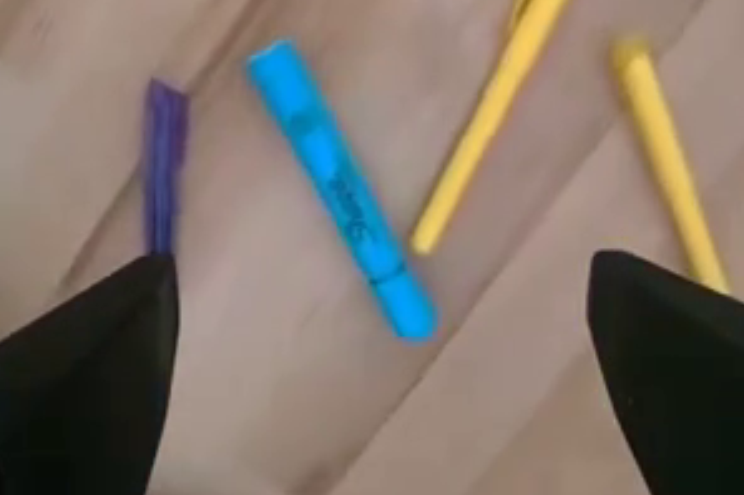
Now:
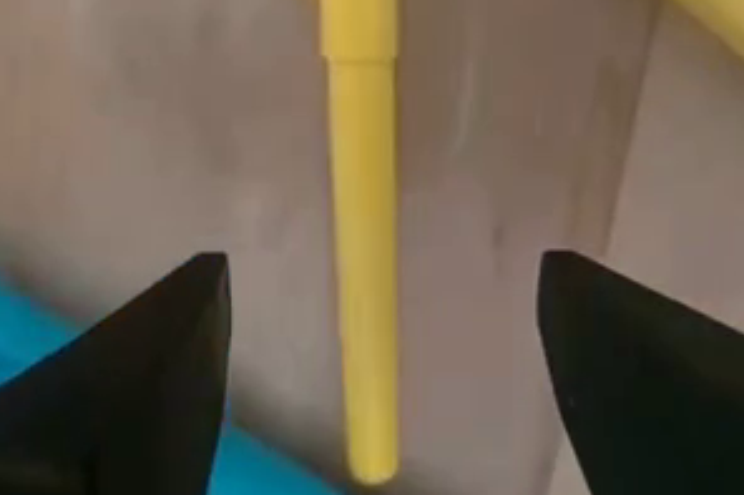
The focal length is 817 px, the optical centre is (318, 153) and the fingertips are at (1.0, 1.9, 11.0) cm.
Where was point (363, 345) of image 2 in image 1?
[452, 182]
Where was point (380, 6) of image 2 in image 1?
[532, 56]
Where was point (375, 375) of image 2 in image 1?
[445, 206]
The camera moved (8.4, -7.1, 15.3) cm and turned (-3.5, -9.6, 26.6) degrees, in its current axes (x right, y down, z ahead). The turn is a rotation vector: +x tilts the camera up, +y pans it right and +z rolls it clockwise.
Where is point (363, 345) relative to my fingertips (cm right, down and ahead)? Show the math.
Same point in image 1: (452, 182)
Lens distortion: small
Corrected for the turn = (452, 182) rotated by (3.5, 9.6, -26.6) degrees = (580, 36)
Shift in y = 36 - 345 = -309 px
Pixels from centre = 36 - 153 = -117 px
Depth = (focal length · move down - pixels from centre · move ahead) / shift = (817 · (-7.1) - (-117) · 15.3) / (-309) = (-5800.7 - (-1790.1)) / (-309) = -4010.6 / (-309) = 13.0 cm
Right of the camera = (x - centre x) · depth / focal length = (363 - 318) · 13.0 / 817 = 0.7 cm
Down from the camera = (y - centre y) · depth / focal length = (345 - 153) · 13.0 / 817 = 3.1 cm
Offset = (right, down, depth) - fingertips = (0.7, 3.1, 13.0) - (1.0, 1.9, 11.0) = (-0.3, 1.2, 2.0) cm
If I closed now, would that point be between the fingertips? no
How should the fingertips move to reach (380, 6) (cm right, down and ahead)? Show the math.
Same point in image 1: (532, 56)
Lens distortion: small
Corrected for the turn = (532, 56) rotated by (3.5, 9.6, -26.6) degrees = (601, -125)
Shift in x = 601 - 380 = 221 px
Pixels from centre = 601 - 318 = 283 px
Depth = (focal length · move right - pixels from centre · move ahead) / shift = (817 · 8.4 - 283 · 15.3) / 221 = (6862.8 - 4329.9) / 221 = 2532.9 / 221 = 11.5 cm
Right of the camera = (x - centre x) · depth / focal length = (380 - 318) · 11.5 / 817 = 0.9 cm
Down from the camera = (y - centre y) · depth / focal length = (6 - 153) · 11.5 / 817 = -2.1 cm
Offset = (right, down, depth) - fingertips = (0.9, -2.1, 11.5) - (1.0, 1.9, 11.0) = (-0.1, -4.0, 0.5) cm
If I closed now, would that point be between the fingertips? no
